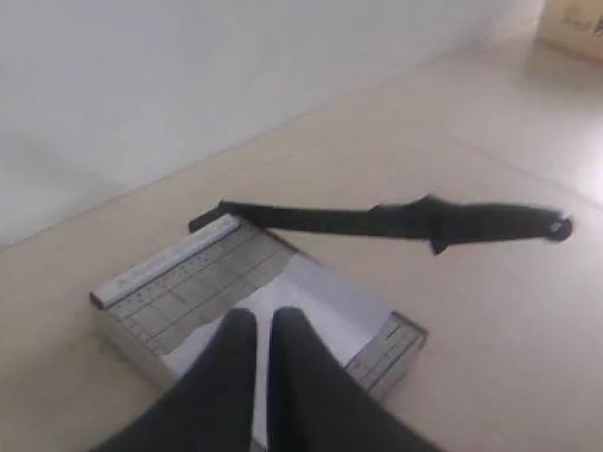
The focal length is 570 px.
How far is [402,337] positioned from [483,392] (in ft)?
0.27

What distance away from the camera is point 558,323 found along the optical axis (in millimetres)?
568

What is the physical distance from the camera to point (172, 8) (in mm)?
562

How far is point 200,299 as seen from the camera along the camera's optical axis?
0.49 meters

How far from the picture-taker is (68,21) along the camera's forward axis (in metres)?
0.48

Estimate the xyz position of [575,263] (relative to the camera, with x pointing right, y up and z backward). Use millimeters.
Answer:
(292, -40, -641)

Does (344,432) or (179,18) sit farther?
(179,18)

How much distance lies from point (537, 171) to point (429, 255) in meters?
0.27

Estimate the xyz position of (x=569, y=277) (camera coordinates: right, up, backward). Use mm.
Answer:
(278, -53, -623)

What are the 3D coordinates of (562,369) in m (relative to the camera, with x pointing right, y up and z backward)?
(0.227, -0.126, -0.524)

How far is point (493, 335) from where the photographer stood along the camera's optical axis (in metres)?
0.55

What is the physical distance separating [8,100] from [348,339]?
0.35 meters

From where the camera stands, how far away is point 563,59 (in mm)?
1127

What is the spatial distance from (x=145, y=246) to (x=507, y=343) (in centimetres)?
36.1

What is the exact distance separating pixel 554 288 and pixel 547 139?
0.34 m

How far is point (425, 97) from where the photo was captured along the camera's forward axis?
0.93 metres

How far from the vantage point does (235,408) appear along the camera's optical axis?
0.252ft

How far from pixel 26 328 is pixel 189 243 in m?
0.16

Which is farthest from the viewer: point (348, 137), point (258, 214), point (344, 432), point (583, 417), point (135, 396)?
point (348, 137)

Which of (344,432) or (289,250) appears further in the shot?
(289,250)

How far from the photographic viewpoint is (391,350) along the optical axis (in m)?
0.47

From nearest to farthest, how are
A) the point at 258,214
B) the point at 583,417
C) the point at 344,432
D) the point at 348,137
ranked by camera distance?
1. the point at 344,432
2. the point at 583,417
3. the point at 258,214
4. the point at 348,137

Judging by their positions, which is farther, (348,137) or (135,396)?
(348,137)
